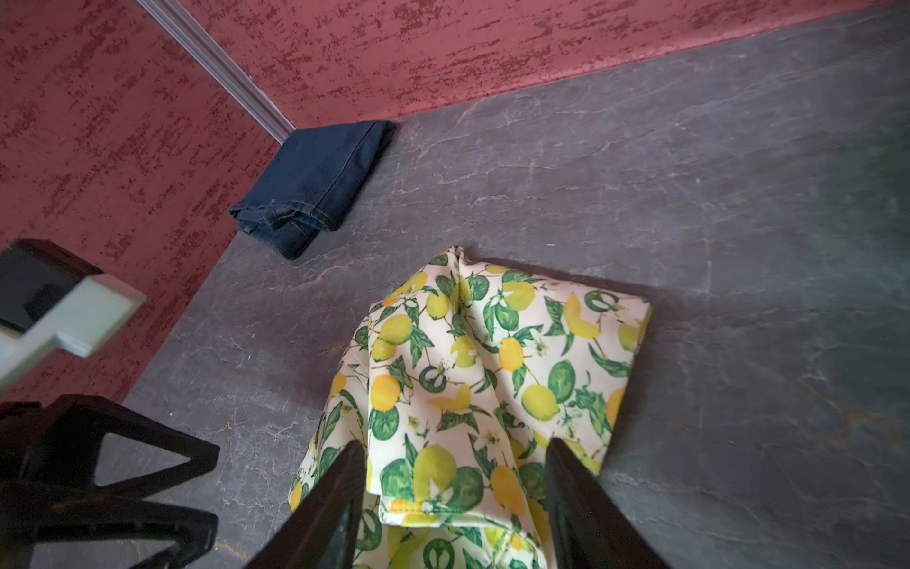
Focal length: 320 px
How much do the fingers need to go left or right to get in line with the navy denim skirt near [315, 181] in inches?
Left 6.9 in.
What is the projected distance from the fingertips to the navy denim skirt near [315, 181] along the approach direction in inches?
15.2 in.
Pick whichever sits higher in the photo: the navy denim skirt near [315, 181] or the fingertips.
The navy denim skirt near [315, 181].
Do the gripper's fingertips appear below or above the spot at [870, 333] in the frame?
Below.
